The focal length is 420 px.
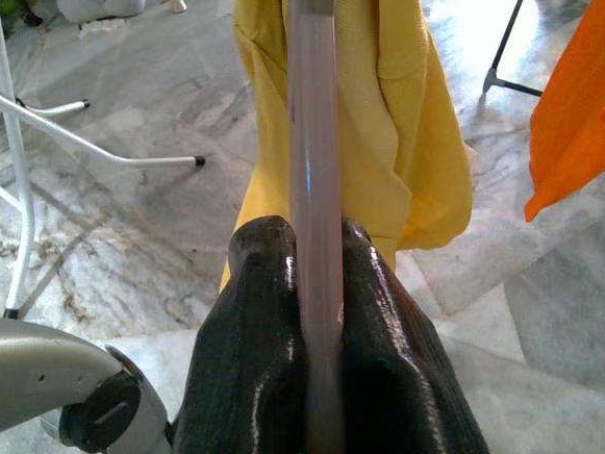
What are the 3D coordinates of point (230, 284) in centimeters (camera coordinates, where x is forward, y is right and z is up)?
(6.9, -1.2, -1.0)

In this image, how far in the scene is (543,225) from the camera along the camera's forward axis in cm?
98.2

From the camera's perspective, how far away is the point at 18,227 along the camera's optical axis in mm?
1100

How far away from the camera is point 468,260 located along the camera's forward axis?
0.942 metres

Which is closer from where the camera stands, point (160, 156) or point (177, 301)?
point (177, 301)

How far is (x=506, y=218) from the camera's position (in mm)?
1001

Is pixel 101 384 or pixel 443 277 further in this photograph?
pixel 443 277

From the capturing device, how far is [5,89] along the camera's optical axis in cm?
84.5

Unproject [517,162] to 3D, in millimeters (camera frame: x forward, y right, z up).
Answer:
(1100, 558, 166)

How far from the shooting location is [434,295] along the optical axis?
89.9 cm

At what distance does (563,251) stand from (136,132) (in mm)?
1194

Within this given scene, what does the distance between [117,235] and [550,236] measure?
1034 millimetres

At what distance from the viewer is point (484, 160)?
1111 mm

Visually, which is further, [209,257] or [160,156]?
[160,156]

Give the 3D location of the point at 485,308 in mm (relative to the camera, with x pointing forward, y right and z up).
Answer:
(875, 379, -170)

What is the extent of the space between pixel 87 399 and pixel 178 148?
3.073 ft

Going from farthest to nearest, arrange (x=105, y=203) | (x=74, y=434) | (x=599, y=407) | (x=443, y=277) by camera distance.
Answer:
(x=105, y=203)
(x=443, y=277)
(x=599, y=407)
(x=74, y=434)

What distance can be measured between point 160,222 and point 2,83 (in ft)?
1.429

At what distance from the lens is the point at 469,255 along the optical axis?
0.949m

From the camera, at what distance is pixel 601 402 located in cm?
75.9

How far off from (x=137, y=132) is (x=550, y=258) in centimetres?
116.7

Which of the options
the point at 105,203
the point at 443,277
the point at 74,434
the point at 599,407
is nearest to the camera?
the point at 74,434
